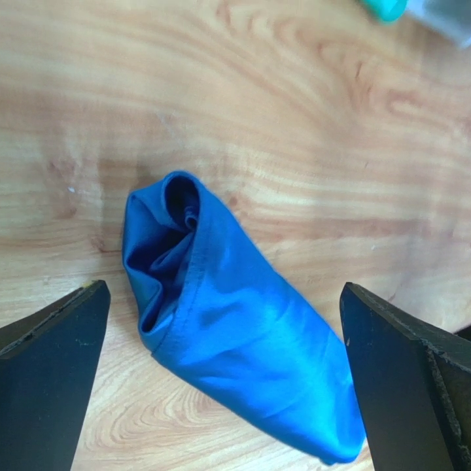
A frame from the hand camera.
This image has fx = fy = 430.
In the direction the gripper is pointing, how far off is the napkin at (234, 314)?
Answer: 0.014 m
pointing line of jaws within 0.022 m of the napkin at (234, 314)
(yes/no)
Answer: No
